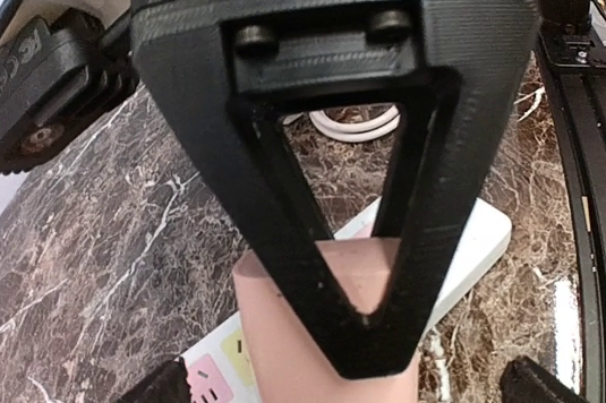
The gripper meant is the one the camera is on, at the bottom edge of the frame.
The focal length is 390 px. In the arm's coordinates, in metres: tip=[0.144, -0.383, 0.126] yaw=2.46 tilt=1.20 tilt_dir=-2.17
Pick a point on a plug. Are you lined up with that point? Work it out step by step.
Plug: at (286, 366)
Where the gripper would land if lowered straight down: (351, 386)
Error right in the picture ≈ -0.011 m
Error up in the picture ≈ 0.000 m
Picture right, in the arm's axes = (cos(yaw), sin(yaw)) = (cos(2.46), sin(2.46)) = (-0.777, 0.630)
Picture up, in the arm's axes = (-sin(yaw), cos(yaw)) = (-0.630, -0.777)
Move = error right × picture right + error up × picture up = -0.011 × (-0.777, 0.630) + 0.000 × (-0.630, -0.777) = (0.009, -0.007) m
New position = tip + move = (0.144, -0.383) + (0.009, -0.007) = (0.153, -0.390) m
Length of the move = √(0.009² + (-0.007)²) = 0.011 m
Lined up (within 0.02 m)? 0.011 < 0.02, so yes
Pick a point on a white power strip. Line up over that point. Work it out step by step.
White power strip: at (471, 248)
Where the gripper would land if lowered straight down: (351, 386)
Error right in the picture ≈ 0.052 m
Error up in the picture ≈ 0.090 m
Picture right, in the arm's axes = (cos(yaw), sin(yaw)) = (cos(2.46), sin(2.46)) = (-0.777, 0.630)
Picture up, in the arm's axes = (-sin(yaw), cos(yaw)) = (-0.630, -0.777)
Move = error right × picture right + error up × picture up = 0.052 × (-0.777, 0.630) + 0.090 × (-0.630, -0.777) = (-0.097, -0.037) m
New position = tip + move = (0.144, -0.383) + (-0.097, -0.037) = (0.047, -0.420) m
Length of the move = √((-0.097)² + (-0.037)²) = 0.104 m
Lined up before the move (within 0.02 m)? 0.104 ≥ 0.02, so no
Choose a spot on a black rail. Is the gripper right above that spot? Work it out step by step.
Black rail: at (602, 169)
Where the gripper would land if lowered straight down: (351, 386)
Error right in the picture ≈ 0.173 m
Error up in the picture ≈ 0.150 m
Picture right, in the arm's axes = (cos(yaw), sin(yaw)) = (cos(2.46), sin(2.46)) = (-0.777, 0.630)
Picture up, in the arm's axes = (-sin(yaw), cos(yaw)) = (-0.630, -0.777)
Move = error right × picture right + error up × picture up = 0.173 × (-0.777, 0.630) + 0.150 × (-0.630, -0.777) = (-0.229, -0.008) m
New position = tip + move = (0.144, -0.383) + (-0.229, -0.008) = (-0.085, -0.391) m
Length of the move = √((-0.229)² + (-0.008)²) = 0.229 m
Lined up (within 0.02 m)? 0.229 ≥ 0.02, so no
